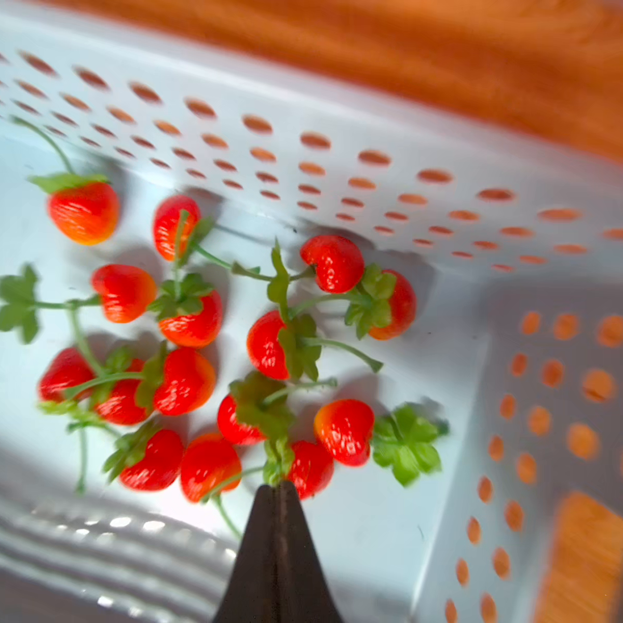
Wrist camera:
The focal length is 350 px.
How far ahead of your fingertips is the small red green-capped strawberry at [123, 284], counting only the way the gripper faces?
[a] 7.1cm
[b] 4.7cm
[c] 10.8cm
[a]

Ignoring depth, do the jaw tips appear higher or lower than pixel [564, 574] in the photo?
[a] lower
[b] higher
[b]

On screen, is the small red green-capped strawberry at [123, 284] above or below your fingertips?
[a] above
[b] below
[a]

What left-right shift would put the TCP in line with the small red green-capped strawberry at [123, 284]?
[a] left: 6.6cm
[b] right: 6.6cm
[a]

